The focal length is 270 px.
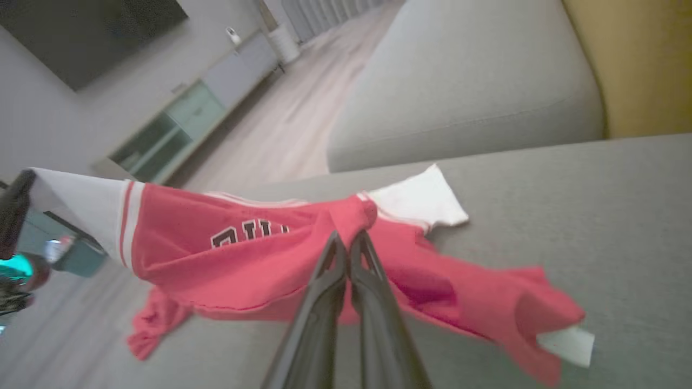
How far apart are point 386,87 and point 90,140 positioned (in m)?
2.285

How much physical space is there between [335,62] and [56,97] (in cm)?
205.0

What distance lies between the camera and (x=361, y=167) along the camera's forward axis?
629 mm

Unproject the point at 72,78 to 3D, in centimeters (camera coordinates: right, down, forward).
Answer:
(-184.0, -92.5, 168.4)

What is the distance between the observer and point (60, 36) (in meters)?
1.612

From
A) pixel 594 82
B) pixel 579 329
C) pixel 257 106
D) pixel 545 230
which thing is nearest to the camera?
pixel 579 329

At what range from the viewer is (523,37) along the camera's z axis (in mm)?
546

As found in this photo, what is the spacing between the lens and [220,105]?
233.1cm

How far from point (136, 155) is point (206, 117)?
24.73 inches

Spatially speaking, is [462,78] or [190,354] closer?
[190,354]

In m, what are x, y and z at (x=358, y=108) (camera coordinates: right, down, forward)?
(0.030, -0.276, 0.682)

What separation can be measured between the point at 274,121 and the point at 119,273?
148.9cm

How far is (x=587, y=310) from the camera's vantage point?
0.199 meters

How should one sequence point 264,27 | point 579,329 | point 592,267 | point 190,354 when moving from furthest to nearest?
point 264,27, point 190,354, point 592,267, point 579,329

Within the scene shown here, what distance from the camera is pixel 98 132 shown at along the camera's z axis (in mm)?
1886

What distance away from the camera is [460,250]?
279mm

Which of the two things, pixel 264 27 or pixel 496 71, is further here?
pixel 264 27

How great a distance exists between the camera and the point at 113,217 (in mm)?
224

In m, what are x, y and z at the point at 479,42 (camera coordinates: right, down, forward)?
(0.306, -0.397, 0.597)

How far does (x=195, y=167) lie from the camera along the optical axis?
7.491ft

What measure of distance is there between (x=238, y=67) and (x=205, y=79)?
0.399 metres

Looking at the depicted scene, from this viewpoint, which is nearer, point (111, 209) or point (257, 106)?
point (111, 209)

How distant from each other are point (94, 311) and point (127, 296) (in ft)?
0.976
